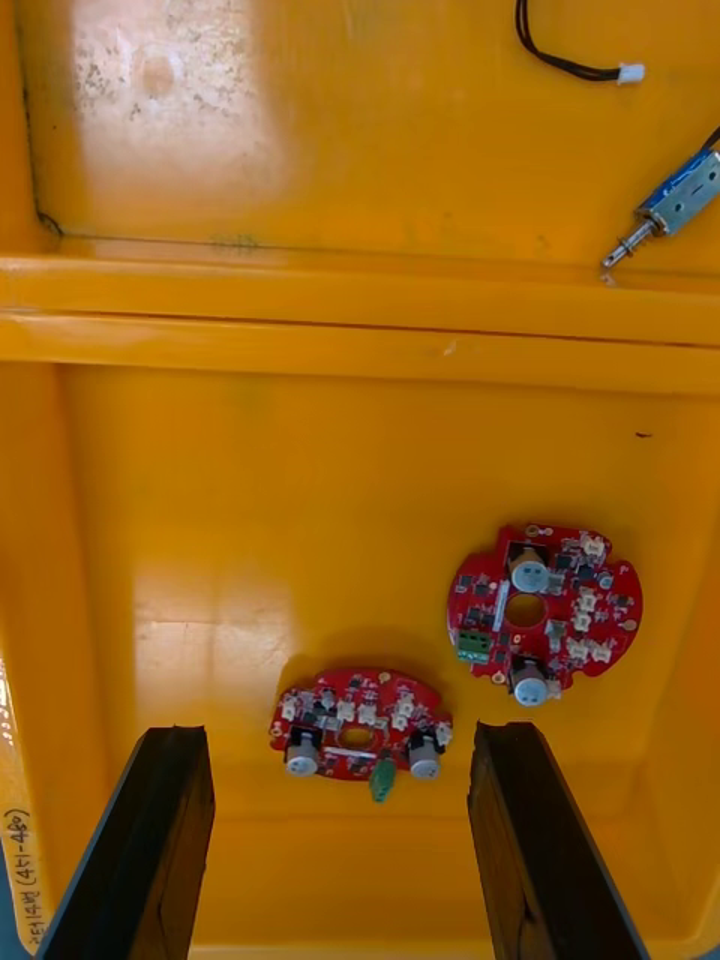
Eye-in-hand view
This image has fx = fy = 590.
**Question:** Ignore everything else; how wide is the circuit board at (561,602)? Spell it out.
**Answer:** ninety-one millimetres

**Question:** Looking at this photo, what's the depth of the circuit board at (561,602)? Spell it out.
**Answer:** two hundred eighty millimetres

